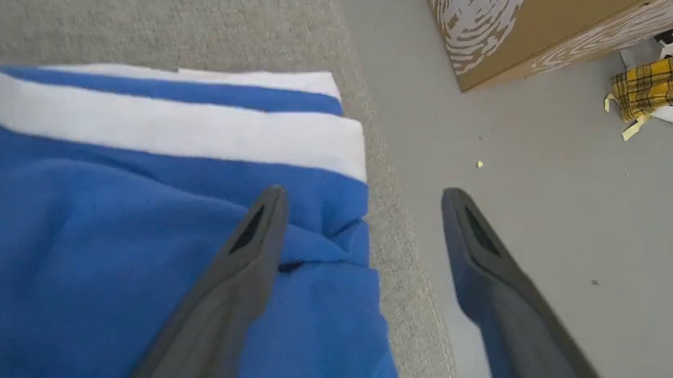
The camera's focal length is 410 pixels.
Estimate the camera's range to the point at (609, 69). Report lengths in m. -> 0.87 m
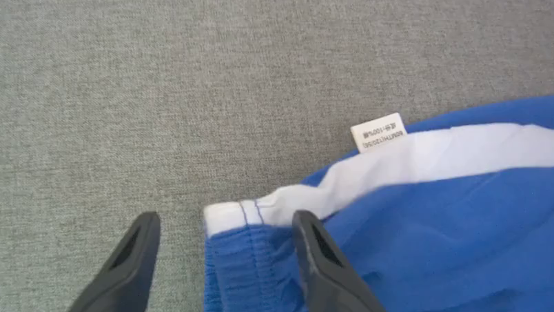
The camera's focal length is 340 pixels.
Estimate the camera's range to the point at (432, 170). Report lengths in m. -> 0.15 m
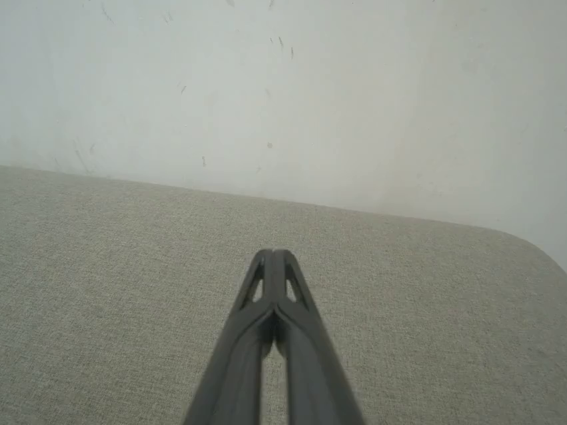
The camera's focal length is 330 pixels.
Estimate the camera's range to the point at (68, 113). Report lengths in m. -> 0.61 m
